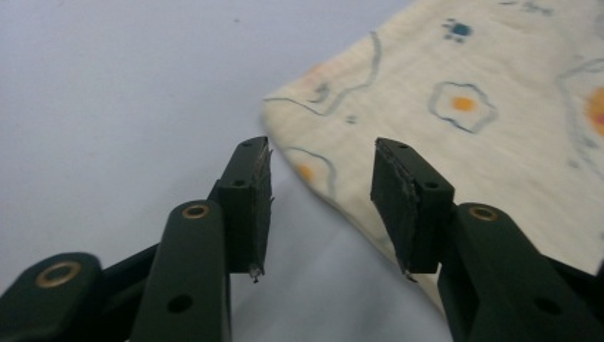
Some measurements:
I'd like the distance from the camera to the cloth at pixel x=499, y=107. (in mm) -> 144 millimetres
